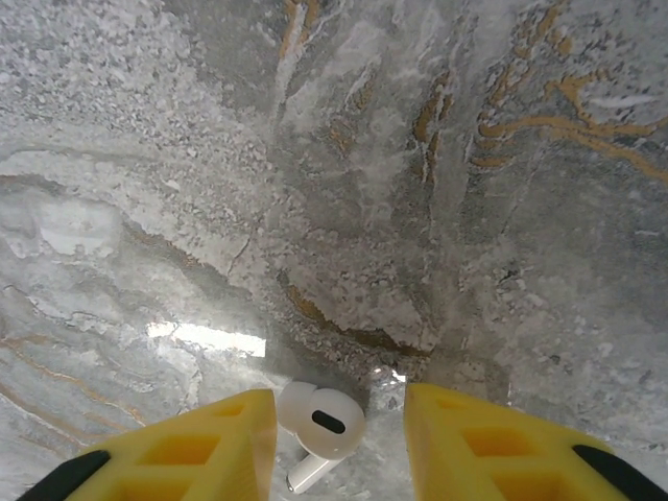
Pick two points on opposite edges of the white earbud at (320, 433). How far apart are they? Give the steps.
True span ≈ 1.6 cm
Opposite edges: (297, 437), (364, 428)
Span in pixels = √((364 − 297)² + (437 − 428)²) = 68 px
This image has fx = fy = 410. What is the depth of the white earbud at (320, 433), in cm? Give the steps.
Depth = focal length × true span / span in pixels = 410 × 1.6 / 68 = 9.6 cm
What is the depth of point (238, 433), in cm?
6.9
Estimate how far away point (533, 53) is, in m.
0.07
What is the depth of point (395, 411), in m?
0.10
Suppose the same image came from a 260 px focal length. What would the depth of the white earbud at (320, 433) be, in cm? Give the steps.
Depth = focal length × true span / span in pixels = 260 × 1.6 / 68 = 6.1 cm
